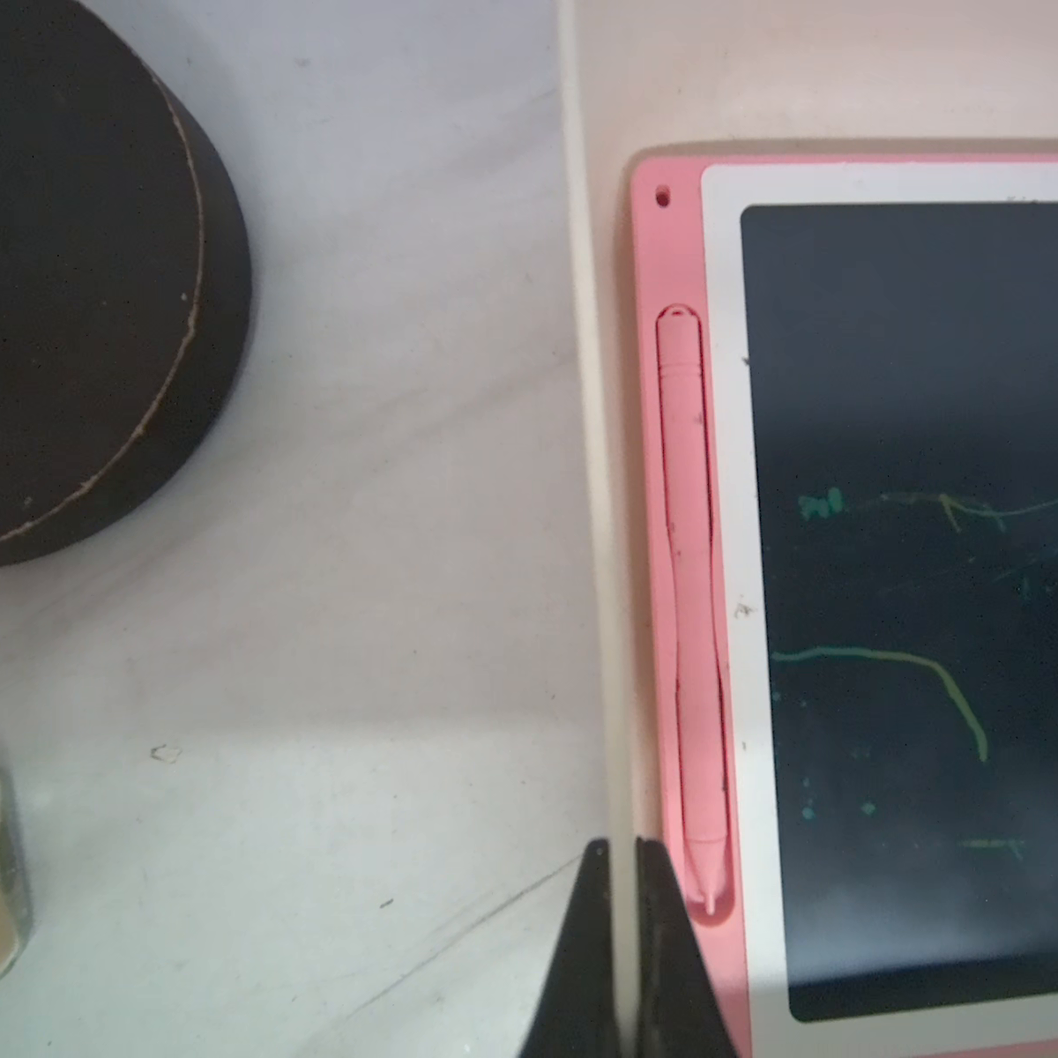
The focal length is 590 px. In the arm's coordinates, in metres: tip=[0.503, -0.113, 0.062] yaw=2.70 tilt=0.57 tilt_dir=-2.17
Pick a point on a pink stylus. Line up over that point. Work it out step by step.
Pink stylus: at (696, 597)
Going straight down, the gripper lands at: (596, 781)
Offset right in the image ~ 0.019 m
Offset up in the image ~ 0.040 m
Image right, in the arm's axes = (cos(yaw), sin(yaw)) = (cos(2.70), sin(2.70)) = (-0.904, 0.427)
Image up, in the arm's axes = (-sin(yaw), cos(yaw)) = (-0.427, -0.904)
Move = offset right * image right + offset up * image up = 0.019 * (-0.904, 0.427) + 0.040 * (-0.427, -0.904) = (-0.034, -0.028) m
Goal = tip + move = (0.503, -0.113) + (-0.034, -0.028) = (0.469, -0.141) m
Distance to move = sqrt((-0.034)**2 + (-0.028)**2) = 0.044 m
Lined up before the move (within 0.02 m)? 0.044 >= 0.02, so no
